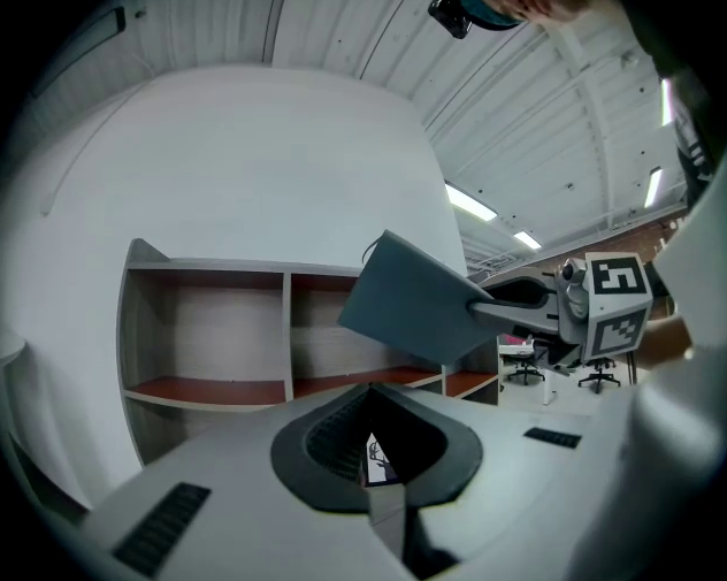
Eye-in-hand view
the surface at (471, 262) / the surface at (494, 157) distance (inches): 122
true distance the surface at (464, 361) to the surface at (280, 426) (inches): 25
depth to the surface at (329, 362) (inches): 15
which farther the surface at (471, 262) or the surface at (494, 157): surface at (471, 262)
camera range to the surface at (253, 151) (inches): 16
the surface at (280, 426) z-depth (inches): 2
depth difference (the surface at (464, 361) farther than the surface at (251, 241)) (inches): 6
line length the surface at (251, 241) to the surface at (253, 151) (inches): 13
